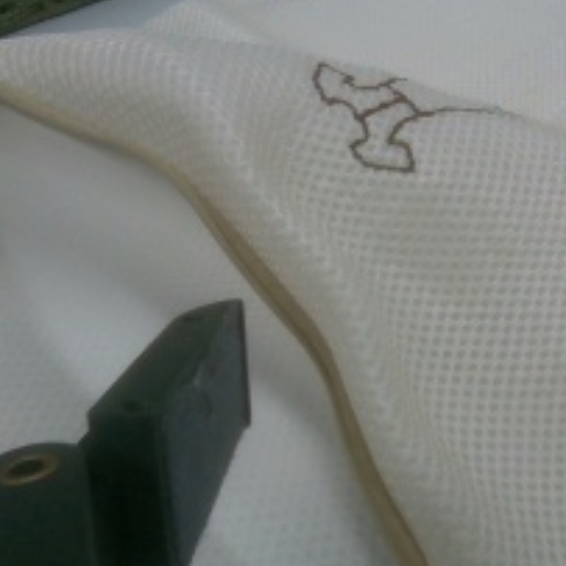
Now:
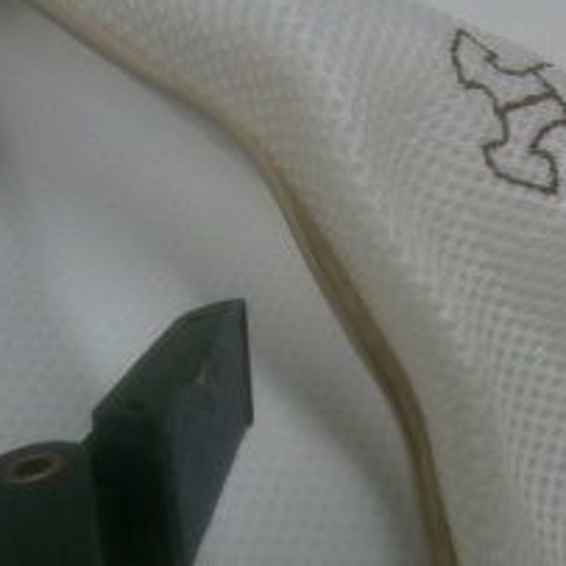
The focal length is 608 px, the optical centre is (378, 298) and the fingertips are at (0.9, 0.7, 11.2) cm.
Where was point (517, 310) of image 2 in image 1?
[401, 266]
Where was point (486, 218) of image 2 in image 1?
[362, 198]
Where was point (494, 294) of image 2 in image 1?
[380, 256]
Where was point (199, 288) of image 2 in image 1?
[158, 303]
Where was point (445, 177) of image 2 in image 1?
[323, 172]
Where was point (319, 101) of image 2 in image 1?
[209, 126]
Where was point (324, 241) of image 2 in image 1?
[234, 231]
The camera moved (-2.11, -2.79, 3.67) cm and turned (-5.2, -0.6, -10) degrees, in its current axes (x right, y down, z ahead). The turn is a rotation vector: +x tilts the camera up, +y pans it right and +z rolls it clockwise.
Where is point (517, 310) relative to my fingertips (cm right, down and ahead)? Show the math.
In image 1: (401, 266)
Lens distortion: small
Without the rotation = (401, 266) rotated by (5.2, 0.6, 10) degrees = (418, 216)
Disparity in x = 418 − 517 = -99 px
Pixels from centre = 418 − 378 = 40 px
Depth = (focal length × move right − pixels from centre × move ahead) / disparity = (608 × (-2.11) − 40 × 3.67) / (-99) = (-1282.88 − 146.8) / (-99) = -1429.68 / (-99) = 14.4 cm
Right of the camera = (x − centre x) × depth / focal length = (517 − 378) × 14.4 / 608 = 3.3 cm
Down from the camera = (y − centre y) × depth / focal length = (310 − 298) × 14.4 / 608 = 0.3 cm
Offset = (right, down, depth) − fingertips = (3.3, 0.3, 14.4) − (0.9, 0.7, 11.2) = (2.4, -0.4, 3.2) cm
Between the fingers? no
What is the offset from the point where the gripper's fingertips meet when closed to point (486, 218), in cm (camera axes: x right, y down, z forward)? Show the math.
In image 1: (362, 198)
Lens distortion: small
Without the rotation = (362, 198) rotated by (5.2, 0.6, 10) degrees = (391, 140)
Disparity in x = 391 − 486 = -95 px
Pixels from centre = 391 − 378 = 13 px
Depth = (focal length × move right − pixels from centre × move ahead) / disparity = (608 × (-2.11) − 13 × 3.67) / (-95) = (-1282.88 − 47.71) / (-95) = -1330.59 / (-95) = 14.0 cm
Right of the camera = (x − centre x) × depth / focal length = (486 − 378) × 14.0 / 608 = 2.5 cm
Down from the camera = (y − centre y) × depth / focal length = (218 − 298) × 14.0 / 608 = -1.8 cm
Offset = (right, down, depth) − fingertips = (2.5, -1.8, 14.0) − (0.9, 0.7, 11.2) = (1.6, -2.5, 2.8) cm
Between the fingers? no
